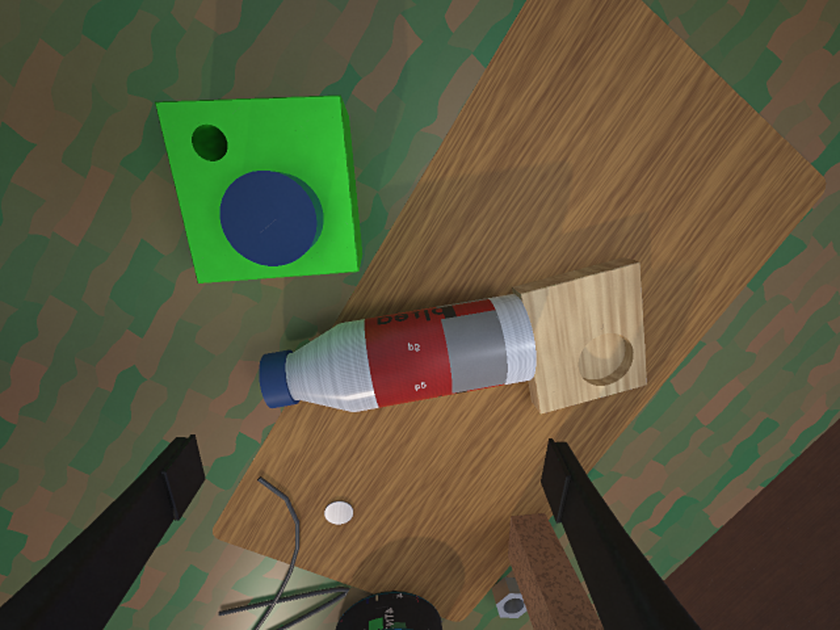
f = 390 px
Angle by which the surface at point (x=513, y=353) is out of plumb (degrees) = 84
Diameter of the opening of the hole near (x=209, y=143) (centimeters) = 1.3
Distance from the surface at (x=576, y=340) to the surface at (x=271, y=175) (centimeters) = 18.8
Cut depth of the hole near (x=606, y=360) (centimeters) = 0.9
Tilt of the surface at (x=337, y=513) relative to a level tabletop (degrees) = 0
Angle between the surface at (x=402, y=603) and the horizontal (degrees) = 90
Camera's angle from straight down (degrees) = 19
